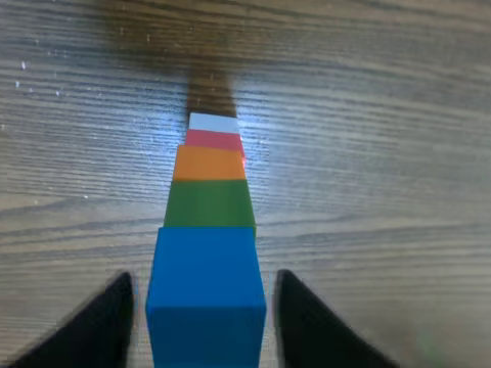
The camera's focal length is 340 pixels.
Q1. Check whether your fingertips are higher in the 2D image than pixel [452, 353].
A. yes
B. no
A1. A

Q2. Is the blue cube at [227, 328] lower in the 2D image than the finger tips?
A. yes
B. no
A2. A

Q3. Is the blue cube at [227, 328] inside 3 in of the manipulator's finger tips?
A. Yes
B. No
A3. A

